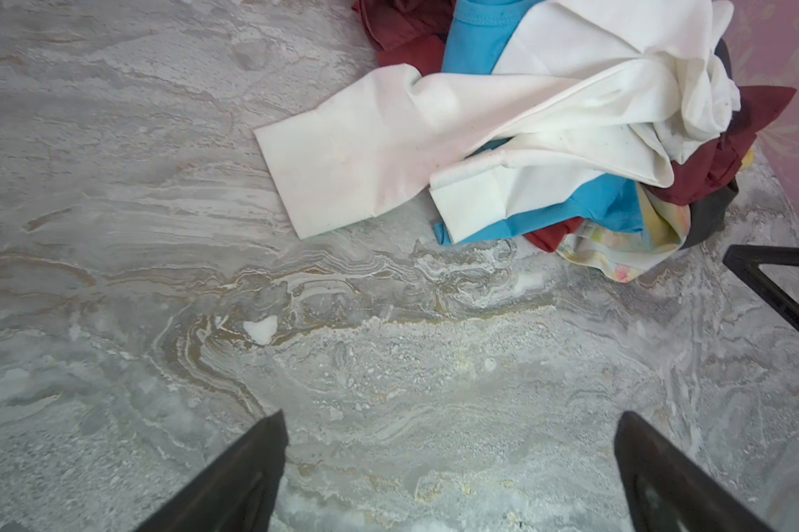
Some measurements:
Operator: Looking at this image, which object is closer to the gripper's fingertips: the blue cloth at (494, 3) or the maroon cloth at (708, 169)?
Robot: blue cloth
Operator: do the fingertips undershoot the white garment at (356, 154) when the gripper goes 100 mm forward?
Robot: yes
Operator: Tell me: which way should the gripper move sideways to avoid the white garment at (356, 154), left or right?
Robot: right
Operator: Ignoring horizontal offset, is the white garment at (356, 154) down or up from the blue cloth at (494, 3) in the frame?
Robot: down
